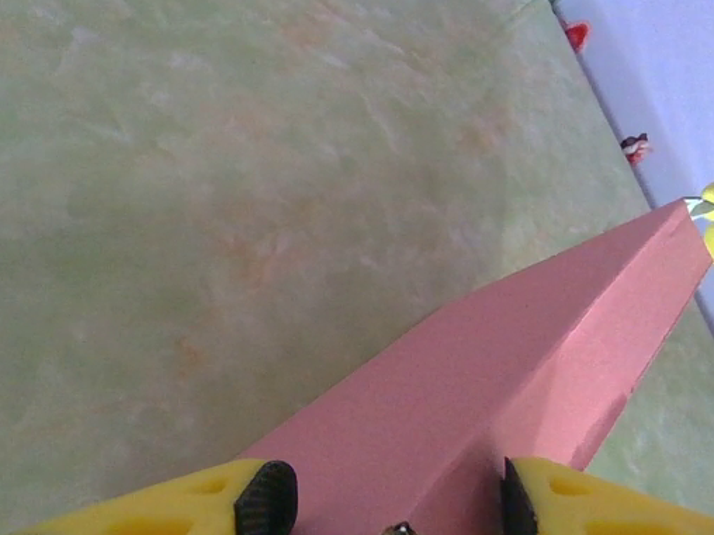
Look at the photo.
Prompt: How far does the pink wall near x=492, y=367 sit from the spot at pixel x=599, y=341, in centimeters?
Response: About 2.9 cm.

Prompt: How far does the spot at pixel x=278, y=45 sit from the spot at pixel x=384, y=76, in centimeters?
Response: About 8.1 cm.

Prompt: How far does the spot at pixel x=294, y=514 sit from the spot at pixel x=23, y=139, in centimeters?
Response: About 16.7 cm.

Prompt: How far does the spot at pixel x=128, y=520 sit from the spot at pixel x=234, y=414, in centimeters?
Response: About 13.3 cm.

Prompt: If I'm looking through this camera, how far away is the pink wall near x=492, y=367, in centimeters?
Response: About 12.8 cm.

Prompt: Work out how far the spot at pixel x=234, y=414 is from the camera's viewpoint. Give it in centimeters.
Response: Depth: 20.1 cm.

